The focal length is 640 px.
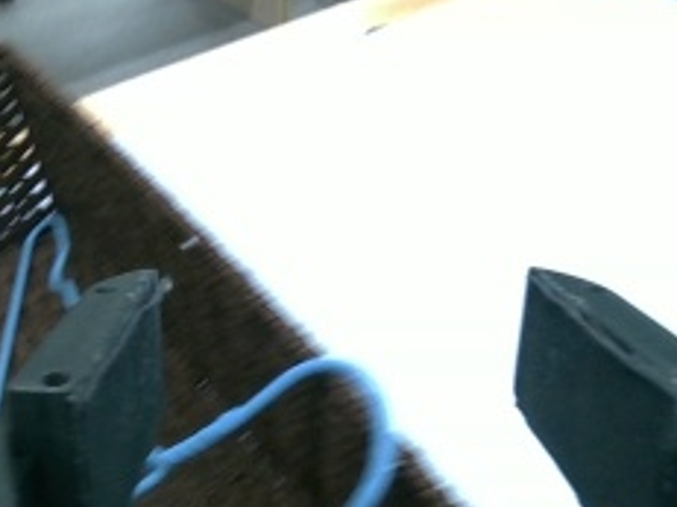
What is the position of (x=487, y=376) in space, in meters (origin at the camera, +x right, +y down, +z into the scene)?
(0.074, 0.062, 0.328)

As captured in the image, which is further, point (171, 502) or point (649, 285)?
point (649, 285)

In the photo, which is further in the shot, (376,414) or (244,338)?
(244,338)

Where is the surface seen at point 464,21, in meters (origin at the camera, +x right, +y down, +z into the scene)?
(0.113, -0.212, 0.606)

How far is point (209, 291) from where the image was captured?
0.747ft

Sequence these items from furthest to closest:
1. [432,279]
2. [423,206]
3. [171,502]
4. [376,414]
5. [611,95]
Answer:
1. [611,95]
2. [423,206]
3. [432,279]
4. [171,502]
5. [376,414]

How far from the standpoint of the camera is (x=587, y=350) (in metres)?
0.09

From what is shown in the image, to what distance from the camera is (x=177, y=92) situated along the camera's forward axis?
530 mm

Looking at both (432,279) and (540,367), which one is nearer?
(540,367)

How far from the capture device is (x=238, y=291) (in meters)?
0.20

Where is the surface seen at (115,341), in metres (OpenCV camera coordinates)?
(-0.028, 0.011, 0.077)

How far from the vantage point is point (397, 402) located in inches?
12.31

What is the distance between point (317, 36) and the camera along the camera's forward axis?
0.61 metres

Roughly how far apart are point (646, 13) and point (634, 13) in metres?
0.01

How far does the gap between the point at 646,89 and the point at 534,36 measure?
110mm

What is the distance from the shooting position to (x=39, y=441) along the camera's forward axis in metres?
0.07

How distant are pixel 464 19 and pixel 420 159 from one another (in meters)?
0.23

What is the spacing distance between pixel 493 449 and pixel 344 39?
428 millimetres

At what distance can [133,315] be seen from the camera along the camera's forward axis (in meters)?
0.08

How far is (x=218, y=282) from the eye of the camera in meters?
0.21

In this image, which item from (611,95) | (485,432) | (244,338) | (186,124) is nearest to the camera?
(244,338)

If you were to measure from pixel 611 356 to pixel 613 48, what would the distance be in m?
0.57

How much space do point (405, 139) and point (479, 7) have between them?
0.24m
